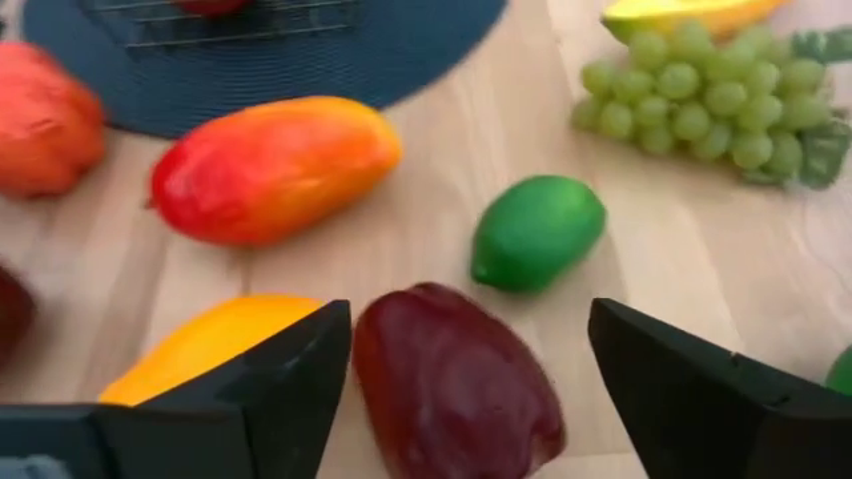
I'm trying to figure out where the dark red pepper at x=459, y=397 is compared to the tips of the gripper fingers. Can you give me x, y, z in cm? The axes follow the camera: x right, y down, z forward.
(-0.1, 3.0, 2.4)
